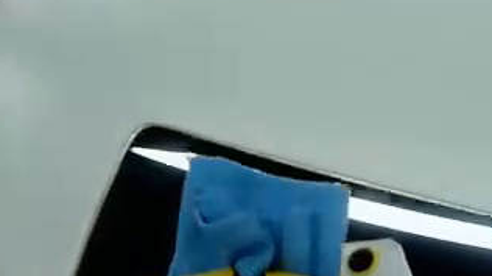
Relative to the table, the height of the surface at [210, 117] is 0.0 centimeters.
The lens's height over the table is 14.6 centimeters.
